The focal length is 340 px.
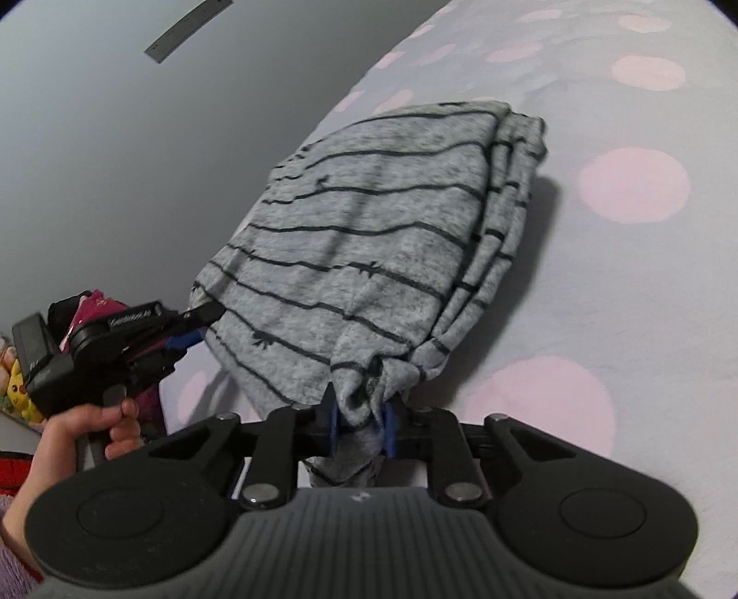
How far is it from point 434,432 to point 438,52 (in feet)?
2.094

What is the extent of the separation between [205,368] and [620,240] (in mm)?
414

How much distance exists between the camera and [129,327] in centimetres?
20.7

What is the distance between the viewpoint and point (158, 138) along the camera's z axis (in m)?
0.970

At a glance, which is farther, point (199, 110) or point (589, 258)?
point (199, 110)

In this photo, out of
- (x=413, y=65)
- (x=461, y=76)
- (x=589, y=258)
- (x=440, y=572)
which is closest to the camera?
(x=440, y=572)

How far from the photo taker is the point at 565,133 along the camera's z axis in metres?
0.214

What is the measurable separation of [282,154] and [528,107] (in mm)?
1221

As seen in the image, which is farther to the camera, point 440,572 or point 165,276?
point 165,276

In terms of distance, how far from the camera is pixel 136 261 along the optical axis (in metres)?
1.071

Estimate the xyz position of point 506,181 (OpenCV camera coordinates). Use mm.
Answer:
(68, -63, 150)

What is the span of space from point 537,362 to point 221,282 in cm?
24.3

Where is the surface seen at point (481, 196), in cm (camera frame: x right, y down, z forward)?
(5.5, -5.5, 15.2)

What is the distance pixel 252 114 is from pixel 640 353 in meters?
1.413

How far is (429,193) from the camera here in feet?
0.552

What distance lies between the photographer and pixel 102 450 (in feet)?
0.626

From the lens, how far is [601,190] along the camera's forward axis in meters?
0.175

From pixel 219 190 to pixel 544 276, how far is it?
127.7 cm

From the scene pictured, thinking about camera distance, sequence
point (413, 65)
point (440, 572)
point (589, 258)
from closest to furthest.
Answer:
point (440, 572) < point (589, 258) < point (413, 65)

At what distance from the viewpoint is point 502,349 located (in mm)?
175

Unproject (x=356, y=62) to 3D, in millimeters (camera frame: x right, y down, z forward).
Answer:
(-44, -1155, 1306)

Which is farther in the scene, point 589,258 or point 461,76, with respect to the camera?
point 461,76

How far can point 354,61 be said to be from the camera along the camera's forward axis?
1.296 metres
